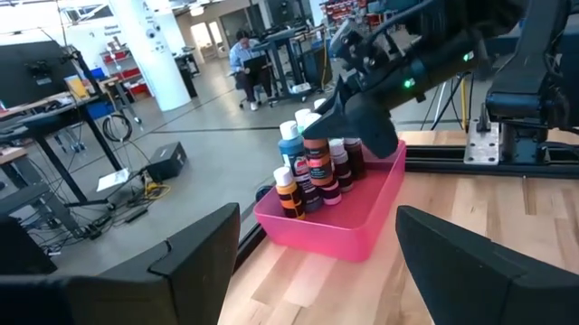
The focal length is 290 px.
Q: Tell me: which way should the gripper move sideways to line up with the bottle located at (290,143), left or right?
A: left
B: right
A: A
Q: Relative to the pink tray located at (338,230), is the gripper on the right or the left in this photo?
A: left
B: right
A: A
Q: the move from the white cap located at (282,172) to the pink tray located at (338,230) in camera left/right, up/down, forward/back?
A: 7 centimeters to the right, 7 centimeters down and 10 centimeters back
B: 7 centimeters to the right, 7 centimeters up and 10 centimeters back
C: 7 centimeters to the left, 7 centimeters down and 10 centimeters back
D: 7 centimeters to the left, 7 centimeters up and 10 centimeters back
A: A
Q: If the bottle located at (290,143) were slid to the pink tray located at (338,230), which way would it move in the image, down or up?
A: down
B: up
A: A
